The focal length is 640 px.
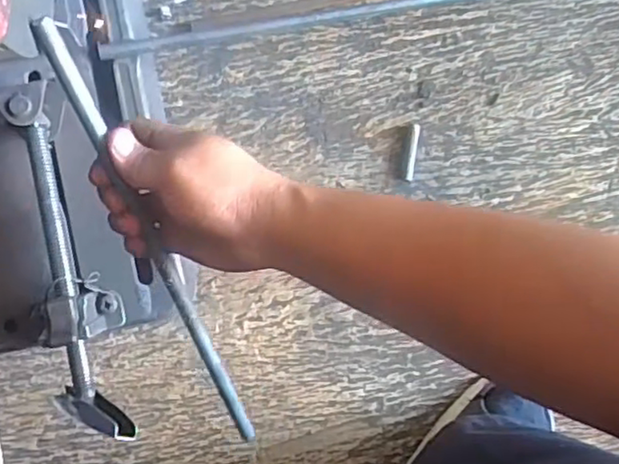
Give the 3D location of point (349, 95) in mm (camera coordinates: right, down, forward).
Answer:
(40, -137, 638)

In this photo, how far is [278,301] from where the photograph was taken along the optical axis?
627 mm

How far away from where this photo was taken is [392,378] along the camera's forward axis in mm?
643

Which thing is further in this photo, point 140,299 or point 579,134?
point 579,134

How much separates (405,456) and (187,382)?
23.1 centimetres

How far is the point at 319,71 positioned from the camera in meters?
0.636

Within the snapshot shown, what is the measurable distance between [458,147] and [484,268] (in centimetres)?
37.5

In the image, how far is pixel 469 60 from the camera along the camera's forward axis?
654 millimetres

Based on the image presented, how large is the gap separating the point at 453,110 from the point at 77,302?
0.406 m

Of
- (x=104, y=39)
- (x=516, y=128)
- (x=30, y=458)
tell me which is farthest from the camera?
(x=516, y=128)

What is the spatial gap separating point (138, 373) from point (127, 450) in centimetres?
7.5

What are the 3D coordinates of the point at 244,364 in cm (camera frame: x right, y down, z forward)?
(-6.4, 13.0, 62.0)

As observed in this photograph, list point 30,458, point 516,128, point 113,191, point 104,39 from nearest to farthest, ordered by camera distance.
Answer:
point 113,191 → point 104,39 → point 30,458 → point 516,128

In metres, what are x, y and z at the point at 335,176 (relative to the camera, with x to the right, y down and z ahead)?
(0.026, -0.056, 0.636)

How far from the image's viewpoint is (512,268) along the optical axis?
28.5cm

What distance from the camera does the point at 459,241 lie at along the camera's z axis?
0.996 ft

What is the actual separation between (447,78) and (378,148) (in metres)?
0.102

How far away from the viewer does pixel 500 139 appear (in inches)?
25.84

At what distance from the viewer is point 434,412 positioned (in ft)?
2.134

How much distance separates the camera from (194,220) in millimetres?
356

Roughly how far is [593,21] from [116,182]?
21.14 inches

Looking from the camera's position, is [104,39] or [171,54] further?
[171,54]
